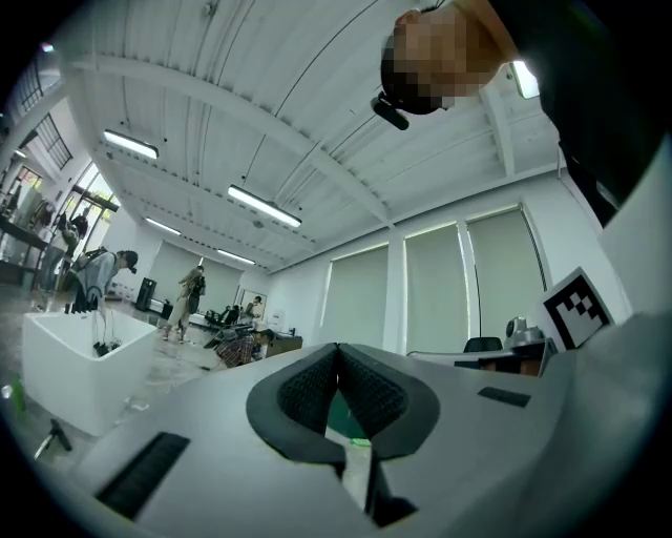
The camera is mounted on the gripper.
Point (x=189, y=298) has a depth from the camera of 2.6 m.
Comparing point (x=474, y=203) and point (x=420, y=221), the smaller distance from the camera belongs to point (x=474, y=203).
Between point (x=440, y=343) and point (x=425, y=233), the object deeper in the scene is point (x=425, y=233).
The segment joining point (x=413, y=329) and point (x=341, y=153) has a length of 2.4 m.
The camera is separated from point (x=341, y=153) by 1.6 m.
